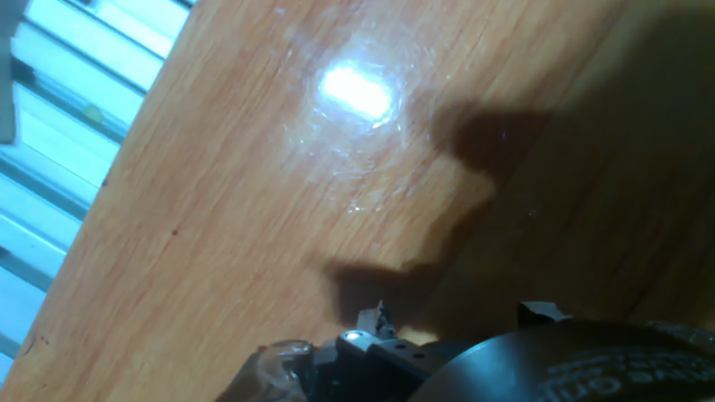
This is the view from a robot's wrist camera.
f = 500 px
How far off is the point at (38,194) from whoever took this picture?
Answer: 25.3 cm
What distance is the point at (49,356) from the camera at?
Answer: 26.6 cm
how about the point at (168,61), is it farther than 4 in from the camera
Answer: yep
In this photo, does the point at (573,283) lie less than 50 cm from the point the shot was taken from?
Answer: yep
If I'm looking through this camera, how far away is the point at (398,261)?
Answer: 24.5 cm
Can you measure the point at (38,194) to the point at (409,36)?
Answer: 19.7 cm
